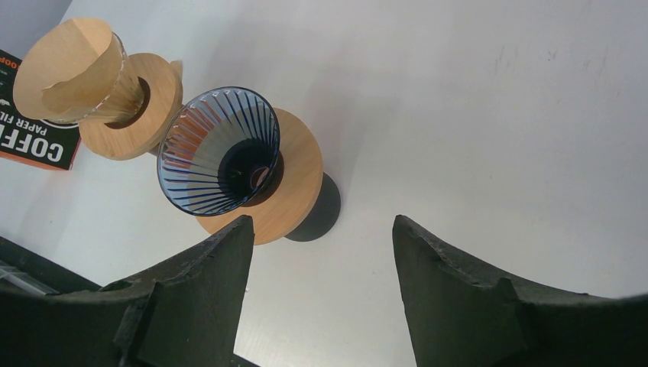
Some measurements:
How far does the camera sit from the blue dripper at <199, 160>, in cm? That's 26.4 cm.
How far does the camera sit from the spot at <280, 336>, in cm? That's 37.2 cm.
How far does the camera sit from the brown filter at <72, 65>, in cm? That's 27.5 cm.
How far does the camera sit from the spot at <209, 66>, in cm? That's 51.2 cm.
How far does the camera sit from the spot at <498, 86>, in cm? That's 38.7 cm.
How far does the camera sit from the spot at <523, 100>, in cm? That's 37.5 cm.
